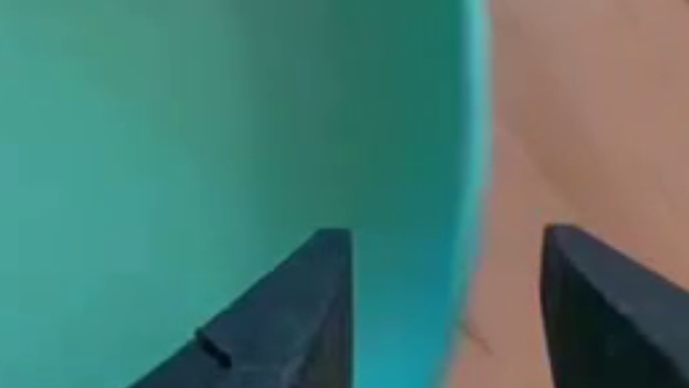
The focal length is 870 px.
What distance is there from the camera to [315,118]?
0.469 ft

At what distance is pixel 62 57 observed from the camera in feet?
0.521

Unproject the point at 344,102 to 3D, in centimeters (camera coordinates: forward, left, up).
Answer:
(13.9, 0.0, 1.5)

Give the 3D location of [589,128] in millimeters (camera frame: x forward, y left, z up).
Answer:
(136, -39, 10)

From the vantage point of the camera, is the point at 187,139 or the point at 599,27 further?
the point at 187,139

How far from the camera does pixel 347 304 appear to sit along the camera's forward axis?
3.53 inches

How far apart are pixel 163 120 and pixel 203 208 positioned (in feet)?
0.057

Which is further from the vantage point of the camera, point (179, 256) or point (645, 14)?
point (179, 256)

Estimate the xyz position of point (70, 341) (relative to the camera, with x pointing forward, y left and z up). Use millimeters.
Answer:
(171, 53, -28)

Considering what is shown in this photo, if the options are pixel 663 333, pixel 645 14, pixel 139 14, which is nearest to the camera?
pixel 663 333

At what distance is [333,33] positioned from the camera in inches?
5.42

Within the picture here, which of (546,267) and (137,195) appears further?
(137,195)

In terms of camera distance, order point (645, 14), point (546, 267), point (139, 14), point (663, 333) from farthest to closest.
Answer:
1. point (139, 14)
2. point (645, 14)
3. point (546, 267)
4. point (663, 333)

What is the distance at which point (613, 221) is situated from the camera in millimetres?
138

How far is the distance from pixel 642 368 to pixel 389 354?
0.058 m

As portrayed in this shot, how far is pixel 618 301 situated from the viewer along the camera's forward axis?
83mm

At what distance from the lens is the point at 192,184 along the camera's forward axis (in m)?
0.156

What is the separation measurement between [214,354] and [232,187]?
84 millimetres

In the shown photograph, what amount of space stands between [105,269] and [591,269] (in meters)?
0.103

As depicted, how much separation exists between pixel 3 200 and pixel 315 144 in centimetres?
6.7

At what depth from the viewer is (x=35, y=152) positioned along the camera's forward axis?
0.165m

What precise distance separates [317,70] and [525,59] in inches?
1.33

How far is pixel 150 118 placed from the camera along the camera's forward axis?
156 mm
